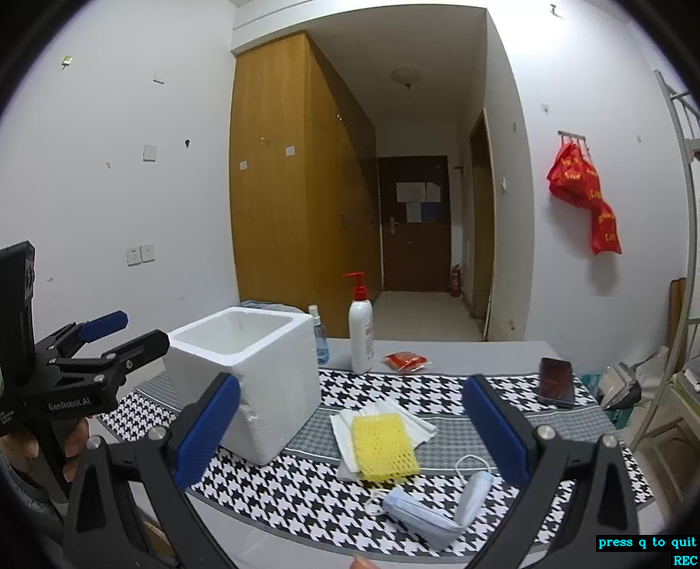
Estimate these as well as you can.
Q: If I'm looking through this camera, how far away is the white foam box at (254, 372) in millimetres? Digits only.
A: 277
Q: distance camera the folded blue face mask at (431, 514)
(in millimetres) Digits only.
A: 178
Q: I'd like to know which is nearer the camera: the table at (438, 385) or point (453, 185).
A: table at (438, 385)
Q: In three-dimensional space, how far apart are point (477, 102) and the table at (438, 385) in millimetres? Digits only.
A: 2566
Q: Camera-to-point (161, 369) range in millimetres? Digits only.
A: 1135
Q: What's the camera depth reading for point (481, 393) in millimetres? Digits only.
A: 91
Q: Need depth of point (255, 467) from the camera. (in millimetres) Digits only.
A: 291
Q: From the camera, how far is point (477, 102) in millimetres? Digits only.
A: 1773
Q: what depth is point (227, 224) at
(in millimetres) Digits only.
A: 1651
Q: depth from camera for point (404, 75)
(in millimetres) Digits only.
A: 1887
